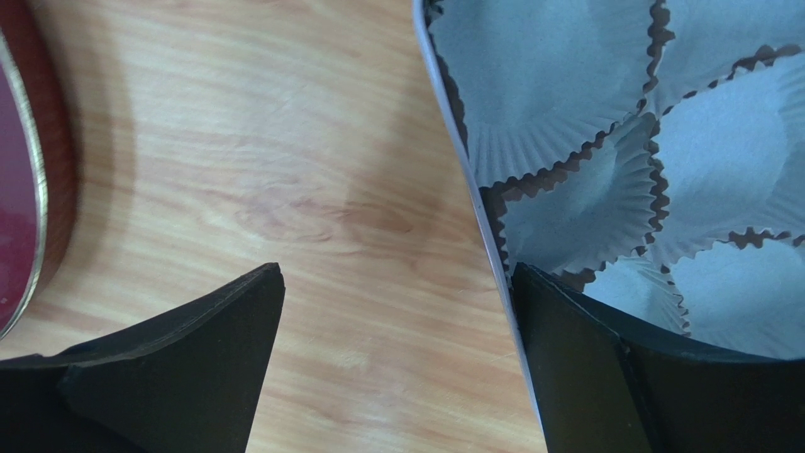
Is the red plate seen at (38, 156) still farther away than 0.8 in along the line the tool tip is pointing? Write 1 for yes and 0 for no.
Answer:
1
From the jaws, how far left or right is the red plate seen at (38, 156)?
Answer:
5.6 in left.
